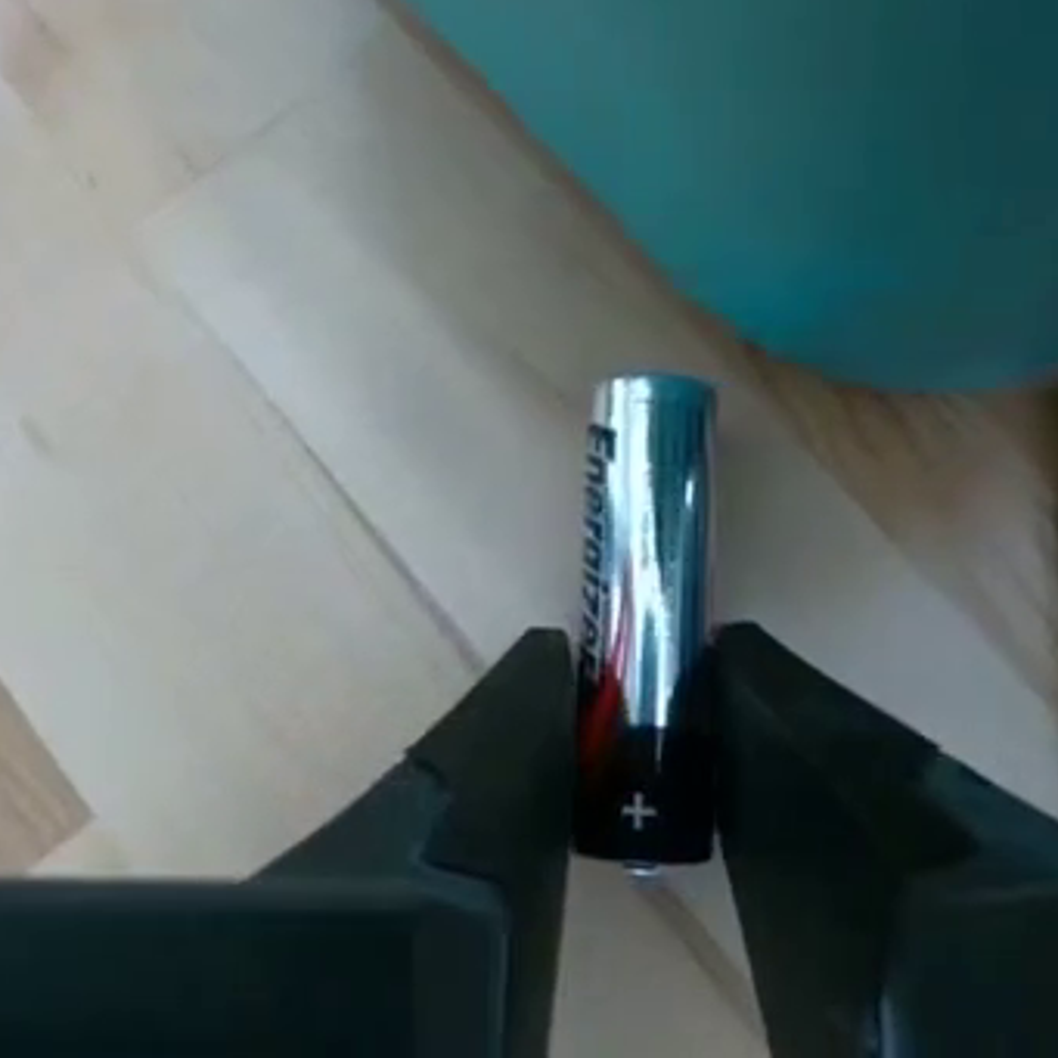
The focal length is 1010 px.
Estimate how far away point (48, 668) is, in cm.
10.1
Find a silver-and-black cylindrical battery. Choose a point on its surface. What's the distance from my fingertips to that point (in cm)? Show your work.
Where the fingertips would meet: pixel (632, 683), depth ≈ 10.9 cm
Silver-and-black cylindrical battery: pixel (643, 625), depth ≈ 9.0 cm
Ahead = object depth − fingertip depth = 9.0 − 10.9 = -1.9 cm
Right of the fingertips ≈ -0.1 cm
Down from the fingertips ≈ -0.8 cm
Distance = √(ahead² + right² + down²) = √((-1.9)² + (-0.1)² + (-0.8)²) = 2.1 cm
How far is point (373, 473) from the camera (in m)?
0.103
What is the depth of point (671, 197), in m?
0.090
